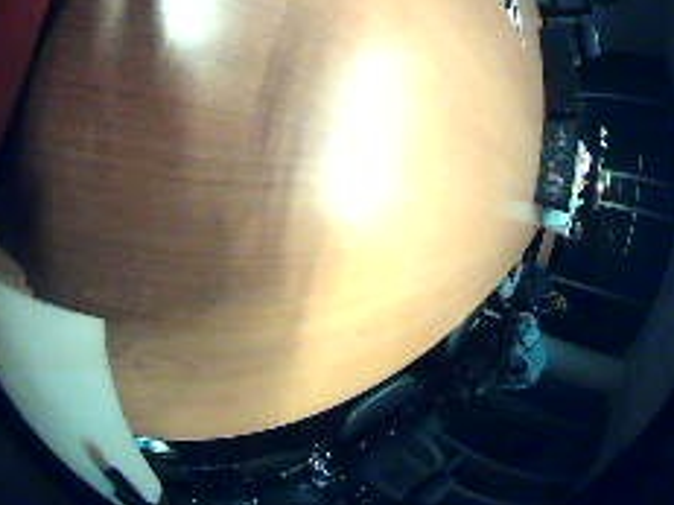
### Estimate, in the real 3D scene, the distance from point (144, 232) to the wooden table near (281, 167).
about 0.069 m

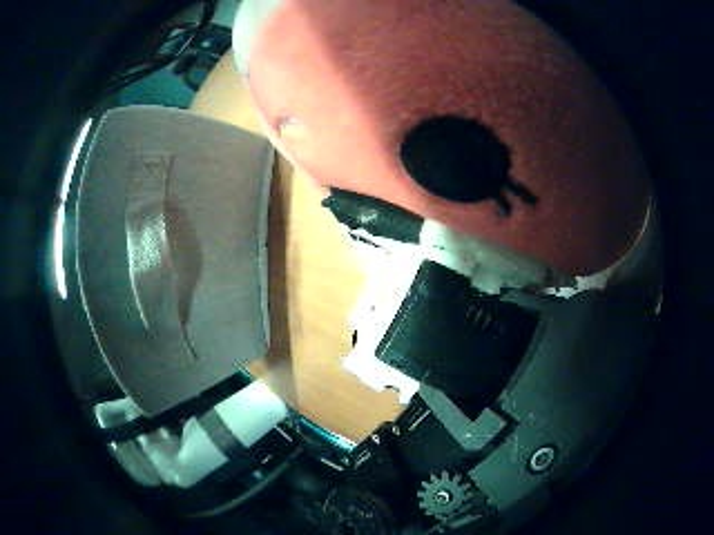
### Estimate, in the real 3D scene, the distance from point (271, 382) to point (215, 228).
about 0.220 m

